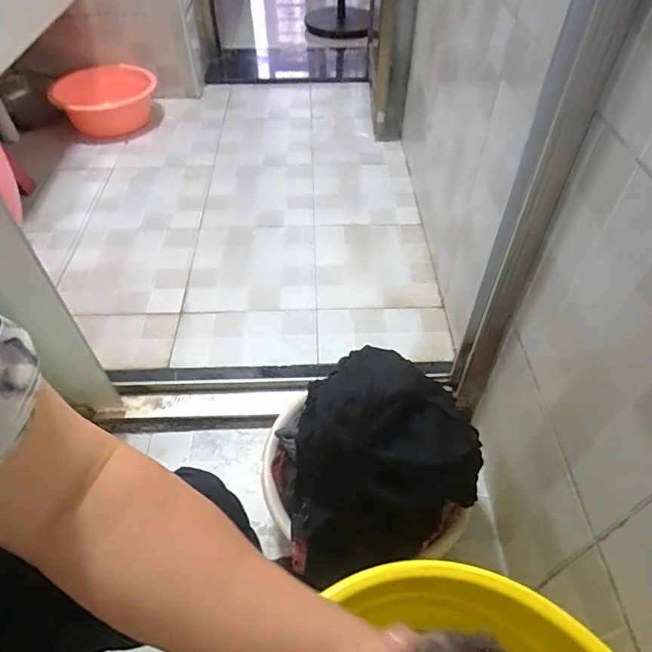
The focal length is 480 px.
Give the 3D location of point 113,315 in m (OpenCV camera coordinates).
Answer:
(-0.468, -0.022, 1.066)

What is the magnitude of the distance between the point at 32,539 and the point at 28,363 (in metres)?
0.114

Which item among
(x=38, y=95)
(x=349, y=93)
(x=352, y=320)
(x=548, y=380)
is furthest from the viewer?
(x=349, y=93)

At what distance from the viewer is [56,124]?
1611 millimetres

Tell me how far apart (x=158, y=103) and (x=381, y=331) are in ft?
4.521

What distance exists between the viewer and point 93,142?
1.601 meters

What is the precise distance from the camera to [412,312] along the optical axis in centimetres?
108.6

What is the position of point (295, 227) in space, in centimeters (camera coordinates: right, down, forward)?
(-8.2, -26.5, 130.1)

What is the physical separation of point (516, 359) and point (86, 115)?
5.278ft

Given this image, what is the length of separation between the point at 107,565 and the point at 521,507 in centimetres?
56.9

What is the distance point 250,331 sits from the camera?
102.8 cm

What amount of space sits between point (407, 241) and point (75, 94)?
1.334 m

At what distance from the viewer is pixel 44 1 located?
4.326ft

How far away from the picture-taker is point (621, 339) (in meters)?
0.468

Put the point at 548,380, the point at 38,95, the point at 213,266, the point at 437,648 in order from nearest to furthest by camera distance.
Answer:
the point at 437,648, the point at 548,380, the point at 213,266, the point at 38,95

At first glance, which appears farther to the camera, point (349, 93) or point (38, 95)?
point (349, 93)

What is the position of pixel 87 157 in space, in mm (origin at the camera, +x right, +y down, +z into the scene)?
(-766, -543, 1558)

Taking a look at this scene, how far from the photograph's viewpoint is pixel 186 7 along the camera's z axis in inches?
72.69

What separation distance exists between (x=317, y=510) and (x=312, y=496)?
0.80 inches

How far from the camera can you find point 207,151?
1.598 m

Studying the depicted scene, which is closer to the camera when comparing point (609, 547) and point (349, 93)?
point (609, 547)

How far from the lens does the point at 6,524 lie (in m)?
0.294

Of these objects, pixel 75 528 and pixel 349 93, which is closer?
pixel 75 528
